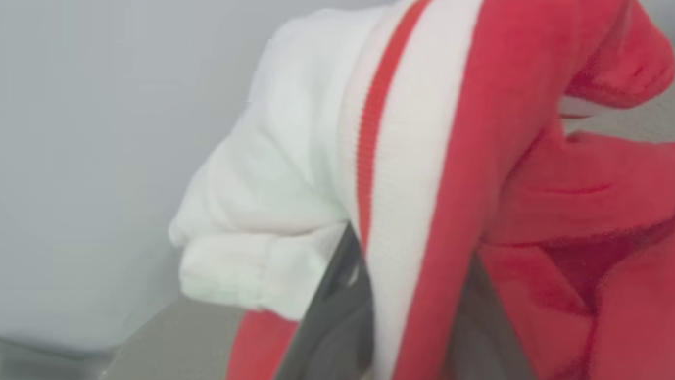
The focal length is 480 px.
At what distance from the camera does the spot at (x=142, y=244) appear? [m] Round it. The depth is 0.66 metres.
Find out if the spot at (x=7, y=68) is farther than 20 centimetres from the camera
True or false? true
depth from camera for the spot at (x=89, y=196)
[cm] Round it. Looks like 58 centimetres.
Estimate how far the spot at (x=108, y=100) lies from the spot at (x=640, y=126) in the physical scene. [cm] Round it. 49 centimetres or so.
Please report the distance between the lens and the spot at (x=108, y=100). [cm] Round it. The camera is 49 centimetres from the spot at (x=108, y=100).
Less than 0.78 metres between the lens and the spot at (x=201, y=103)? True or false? true
